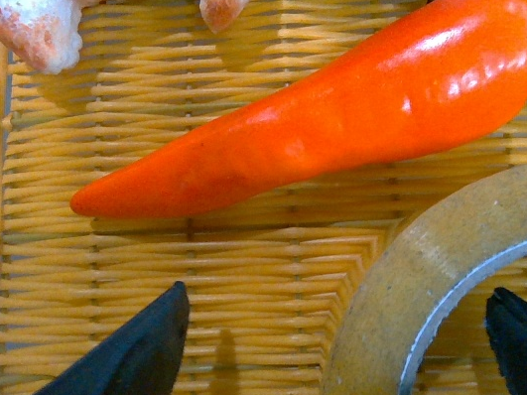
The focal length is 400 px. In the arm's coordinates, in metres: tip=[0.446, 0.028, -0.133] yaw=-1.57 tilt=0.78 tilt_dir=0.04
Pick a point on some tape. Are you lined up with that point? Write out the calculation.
Tape: pixel (448, 239)
Where the gripper would land if lowered vertically: (332, 299)
Gap right in the picture ≈ 0.021 m
Gap up in the picture ≈ 0.010 m
Picture right, in the arm's axes = (cos(yaw), sin(yaw)) = (cos(-1.57), sin(-1.57)) = (0.001, -1.000)
Picture up, in the arm's axes = (-sin(yaw), cos(yaw)) = (1.000, 0.001)
Move = gap right × picture right + gap up × picture up = 0.021 × (0.001, -1.000) + 0.010 × (1.000, 0.001) = (0.010, -0.021) m
Target = tip + move = (0.446, 0.028) + (0.010, -0.021) = (0.456, 0.007) m
Distance to move = √(0.010² + (-0.021)²) = 0.023 m
Lined up (within 0.02 m)? 0.023 ≥ 0.02, so no
